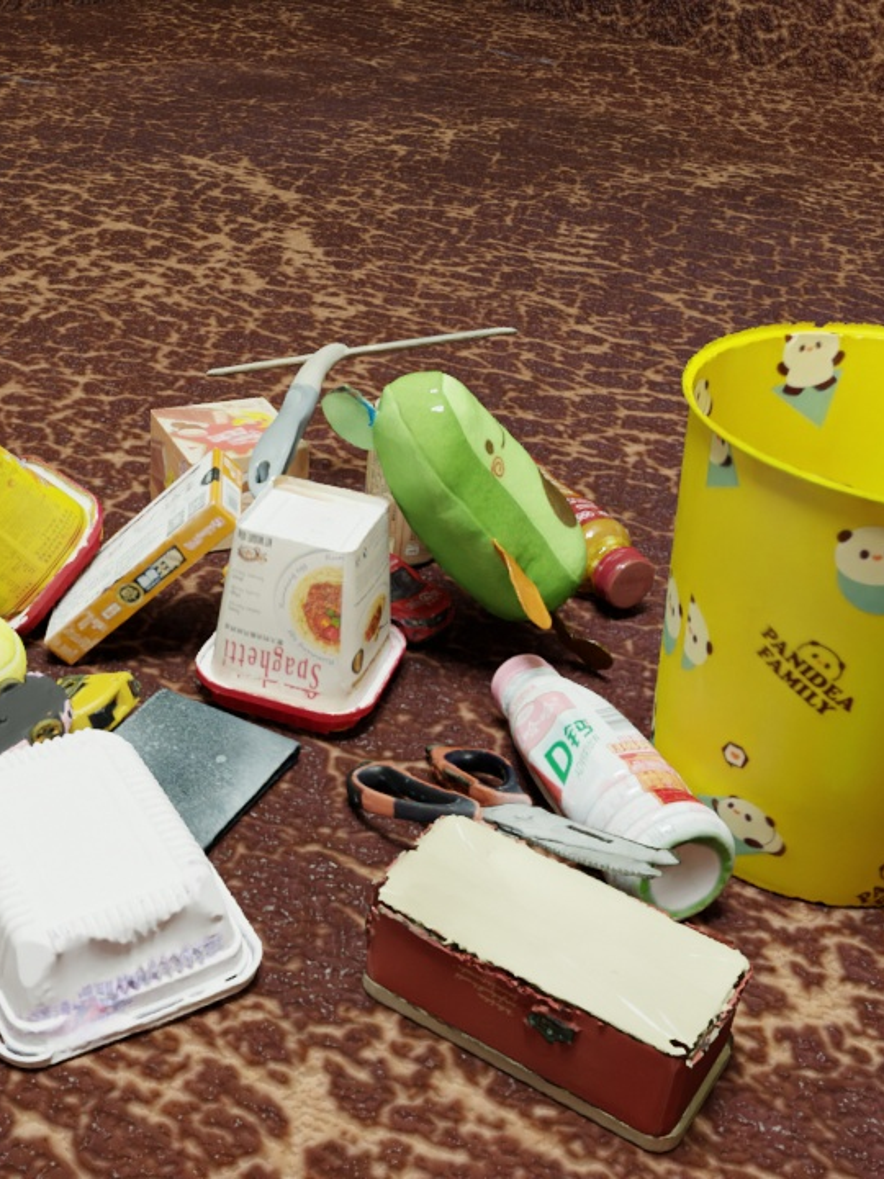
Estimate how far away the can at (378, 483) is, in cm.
108.0
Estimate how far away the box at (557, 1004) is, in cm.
70.5
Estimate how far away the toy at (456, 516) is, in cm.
95.2
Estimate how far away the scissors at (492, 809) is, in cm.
80.0
